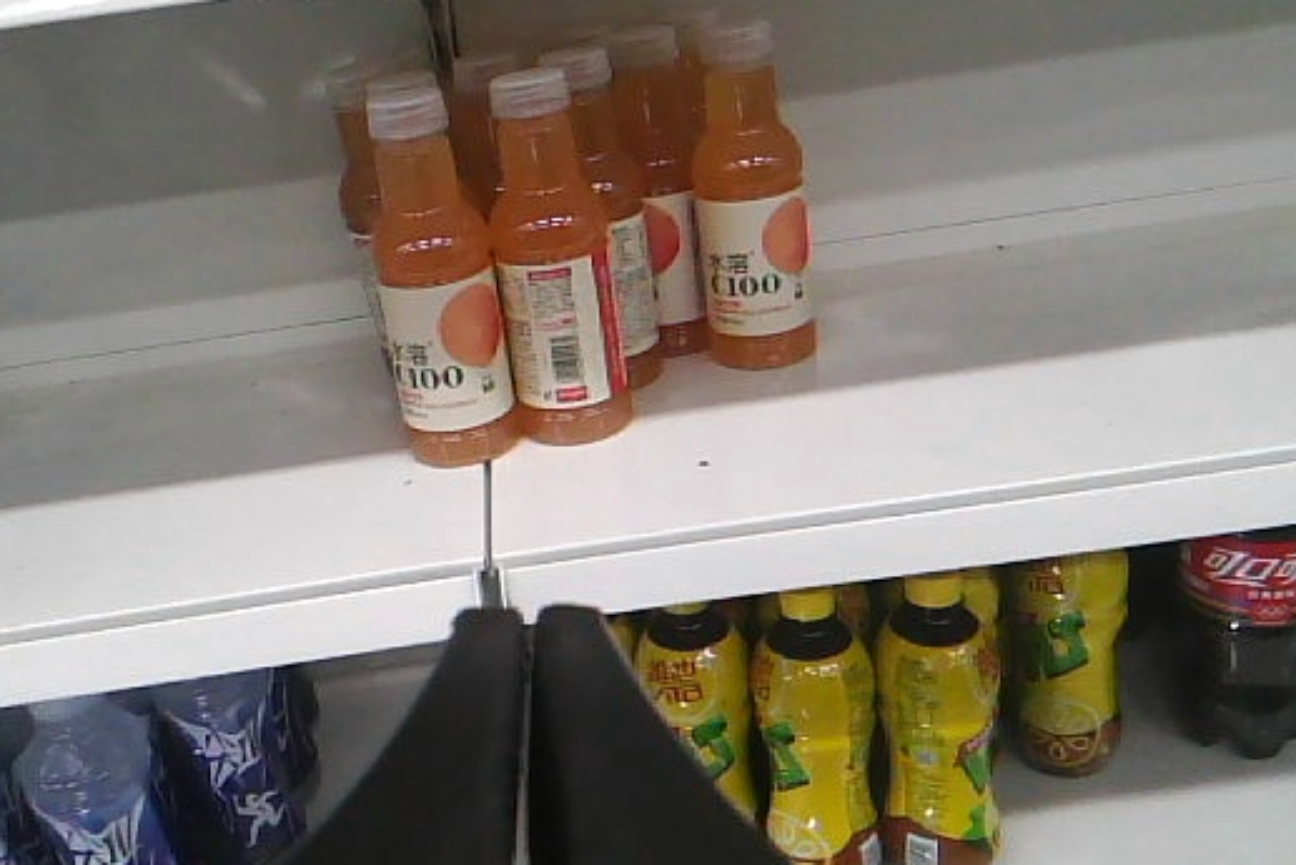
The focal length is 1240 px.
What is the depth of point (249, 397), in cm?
80.8
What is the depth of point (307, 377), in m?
0.83
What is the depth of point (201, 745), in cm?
76.9
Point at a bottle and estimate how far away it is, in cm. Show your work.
Location: (550, 231)
Edge pixels: (526, 72), (579, 442)
Apparent span = √((579 − 526)² + (442 − 72)²) = 374 px
Real span ≈ 19.6 cm
Depth = focal length × real span / apparent span = 1240 × 19.6 / 374 = 65.0 cm
